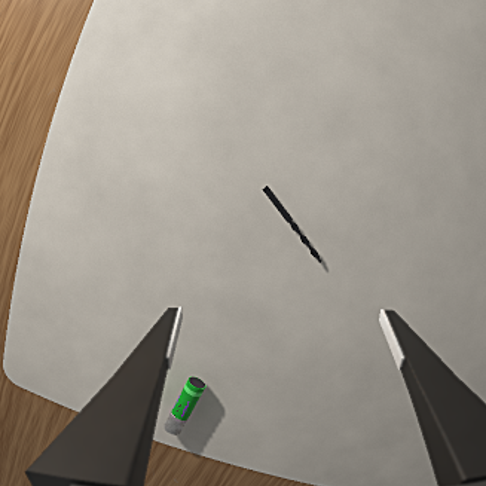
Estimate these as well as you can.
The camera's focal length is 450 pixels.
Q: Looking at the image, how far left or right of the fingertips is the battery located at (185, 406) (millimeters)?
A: Left: 59 mm.
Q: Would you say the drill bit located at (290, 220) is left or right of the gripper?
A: Right.
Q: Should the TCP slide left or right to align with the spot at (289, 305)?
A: Right.
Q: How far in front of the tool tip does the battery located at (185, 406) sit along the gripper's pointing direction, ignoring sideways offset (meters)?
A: 0.120 m.
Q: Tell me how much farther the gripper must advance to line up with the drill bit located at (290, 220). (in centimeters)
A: 15.9 cm.
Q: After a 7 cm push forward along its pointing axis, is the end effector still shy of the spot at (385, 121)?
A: Yes.
